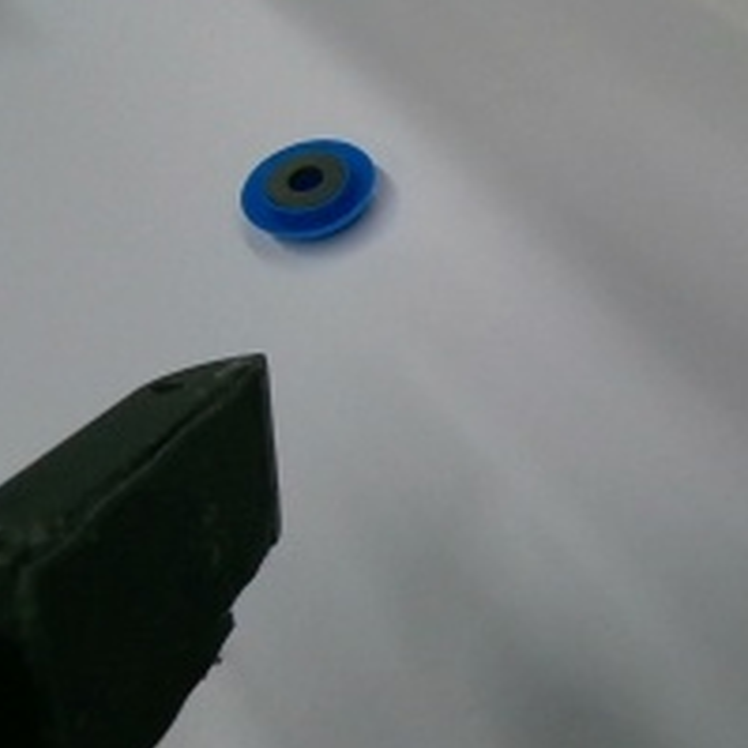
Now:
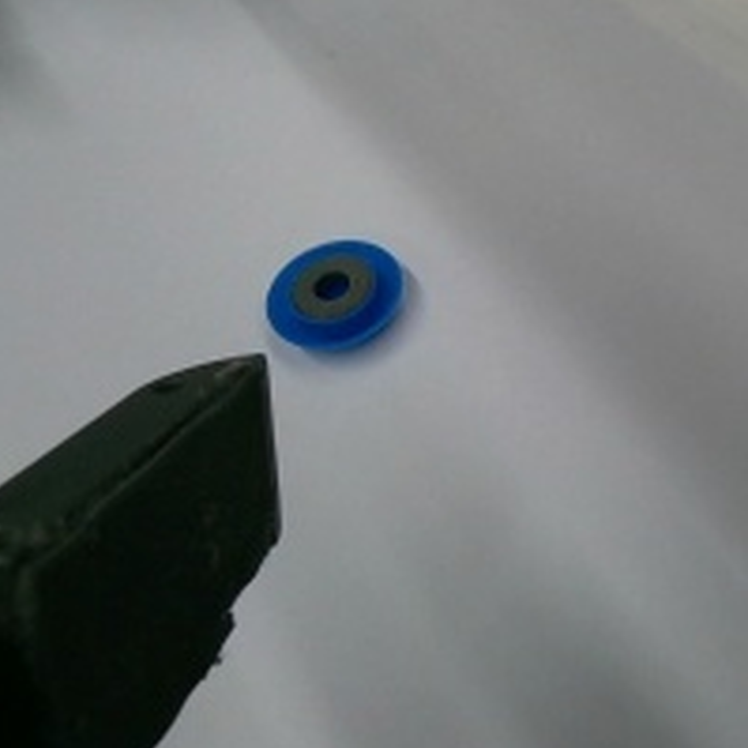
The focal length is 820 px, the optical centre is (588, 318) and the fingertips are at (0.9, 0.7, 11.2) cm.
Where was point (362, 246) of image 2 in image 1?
[335, 144]
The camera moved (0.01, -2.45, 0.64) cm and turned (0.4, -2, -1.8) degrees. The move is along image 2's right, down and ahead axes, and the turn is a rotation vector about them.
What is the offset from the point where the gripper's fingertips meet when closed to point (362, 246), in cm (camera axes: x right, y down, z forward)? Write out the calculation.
Same point in image 1: (335, 144)
Lens distortion: small
With the camera's turn undone = (335, 144) rotated by (-0.4, 2, 1.8) degrees = (372, 144)
Parallax in y = 144 − 246 = -102 px
Pixels from centre = 144 − 318 = -174 px
Depth = (focal length × move down − pixels from centre × move ahead) / parallax = (820 × (-2.45) − (-174) × 0.64) / (-102) = (-2009 − (-111.36)) / (-102) = -1897.64 / (-102) = 18.6 cm
Right of the camera = (x − centre x) × depth / focal length = (362 − 588) × 18.6 / 820 = -5.1 cm
Down from the camera = (y − centre y) × depth / focal length = (246 − 318) × 18.6 / 820 = -1.6 cm
Offset = (right, down, depth) − fingertips = (-5.1, -1.6, 18.6) − (0.9, 0.7, 11.2) = (-6.0, -2.3, 7.4) cm
Would closing now pinch that exact spot? no
